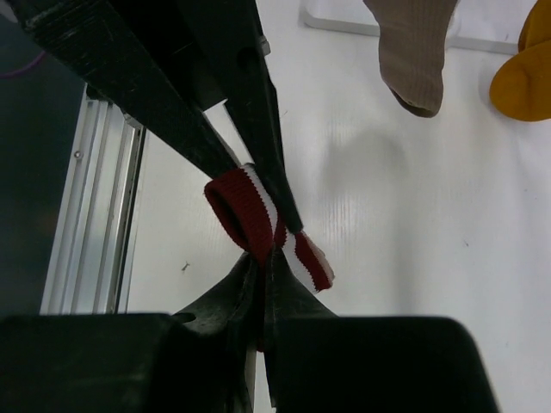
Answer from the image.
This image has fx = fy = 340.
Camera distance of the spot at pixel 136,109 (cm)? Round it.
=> That's 12 cm.
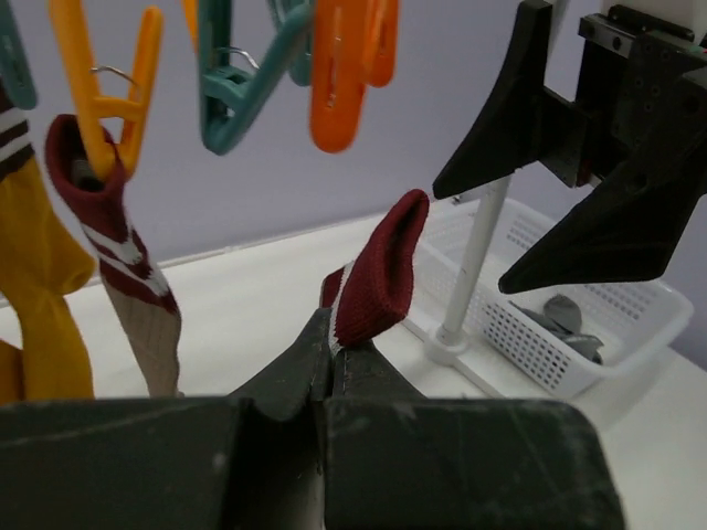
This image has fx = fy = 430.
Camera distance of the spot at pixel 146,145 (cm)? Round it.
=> That's 57 cm.
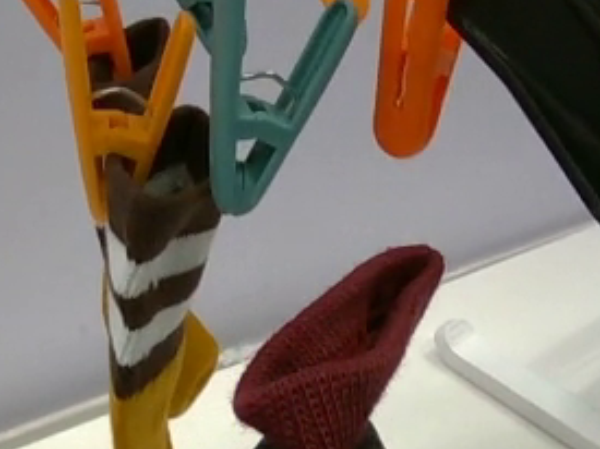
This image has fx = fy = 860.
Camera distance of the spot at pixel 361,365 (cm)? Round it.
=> That's 12 cm.
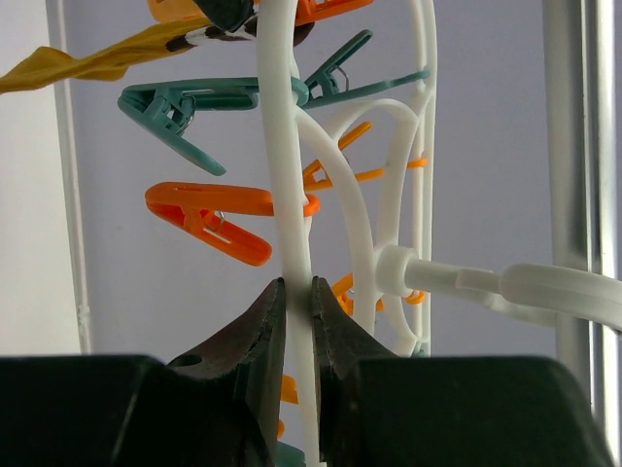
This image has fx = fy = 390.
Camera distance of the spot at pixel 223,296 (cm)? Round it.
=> That's 48 cm.
